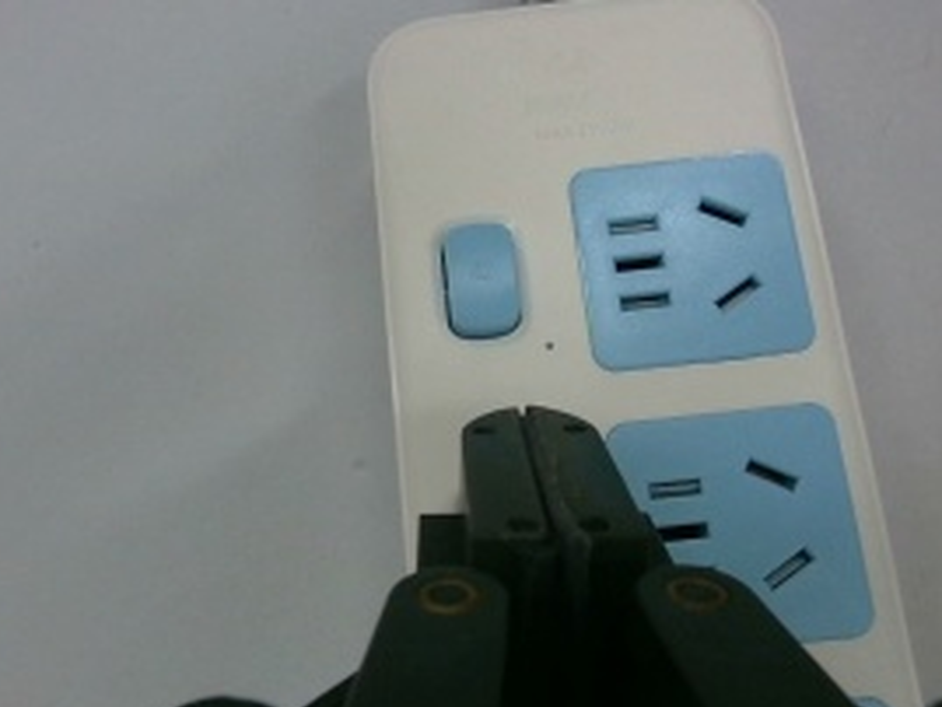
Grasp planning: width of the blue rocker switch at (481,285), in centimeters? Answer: 1.2 cm
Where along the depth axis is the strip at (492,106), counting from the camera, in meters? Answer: 0.128 m
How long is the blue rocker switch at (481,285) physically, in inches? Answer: 0.7 in
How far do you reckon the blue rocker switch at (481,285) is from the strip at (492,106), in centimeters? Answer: 3.3 cm
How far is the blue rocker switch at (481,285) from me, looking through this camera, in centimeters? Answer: 11.9 cm
